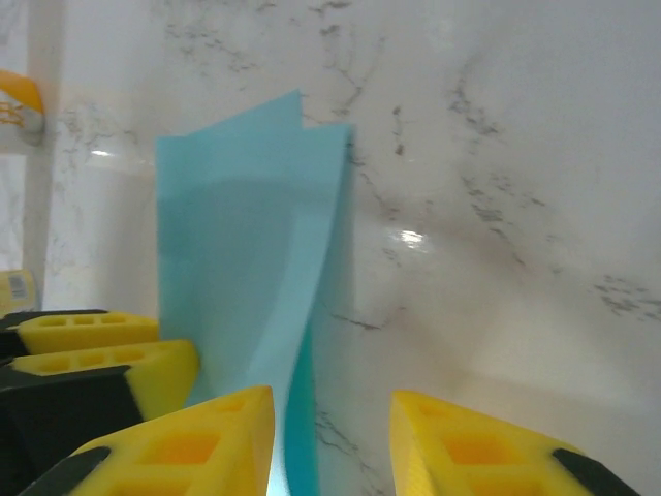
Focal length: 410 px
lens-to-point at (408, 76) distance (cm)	10.3
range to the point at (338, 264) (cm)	12.2
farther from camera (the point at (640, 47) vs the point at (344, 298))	point at (344, 298)
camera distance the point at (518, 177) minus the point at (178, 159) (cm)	-9.6
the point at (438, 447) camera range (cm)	6.5
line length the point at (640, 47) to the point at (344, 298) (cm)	8.7
